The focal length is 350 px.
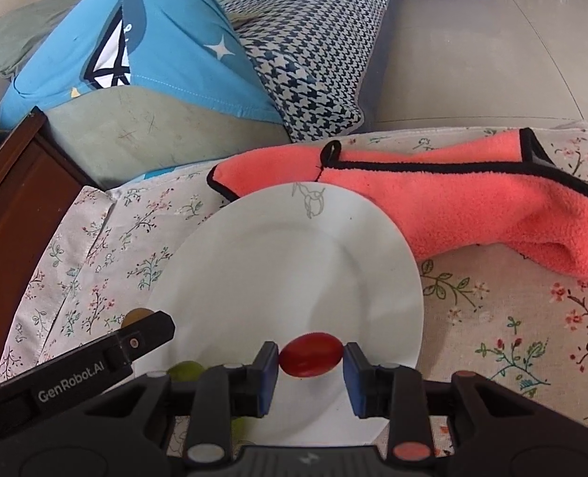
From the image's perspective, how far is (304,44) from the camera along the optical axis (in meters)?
0.446

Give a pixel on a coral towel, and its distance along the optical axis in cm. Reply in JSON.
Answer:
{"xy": [501, 206], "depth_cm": 15.2}

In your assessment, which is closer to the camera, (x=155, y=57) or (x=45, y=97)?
(x=155, y=57)

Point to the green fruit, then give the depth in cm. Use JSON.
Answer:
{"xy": [185, 370], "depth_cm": 19.0}

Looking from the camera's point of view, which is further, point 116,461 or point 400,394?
point 400,394

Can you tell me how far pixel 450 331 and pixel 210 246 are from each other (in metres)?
0.180

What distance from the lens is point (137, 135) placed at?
0.378 m

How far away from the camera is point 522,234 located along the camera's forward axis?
0.535 feet

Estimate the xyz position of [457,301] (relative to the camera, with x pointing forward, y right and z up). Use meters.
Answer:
(0.174, 0.089, -0.033)

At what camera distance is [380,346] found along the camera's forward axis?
0.533ft

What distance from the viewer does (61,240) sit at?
0.386m

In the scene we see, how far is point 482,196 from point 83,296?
386 millimetres

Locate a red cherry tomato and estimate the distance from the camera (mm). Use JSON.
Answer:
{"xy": [310, 361], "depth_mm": 132}

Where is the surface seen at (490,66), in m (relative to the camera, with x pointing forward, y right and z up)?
(0.774, 0.534, 0.492)

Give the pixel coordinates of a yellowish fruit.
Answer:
(137,315)

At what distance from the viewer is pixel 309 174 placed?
24.9 cm

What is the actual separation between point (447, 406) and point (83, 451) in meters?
0.087

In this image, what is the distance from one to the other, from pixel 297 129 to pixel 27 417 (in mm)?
386

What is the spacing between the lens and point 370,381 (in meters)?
0.095

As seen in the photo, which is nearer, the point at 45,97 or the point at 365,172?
the point at 365,172

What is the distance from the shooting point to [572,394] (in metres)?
0.118
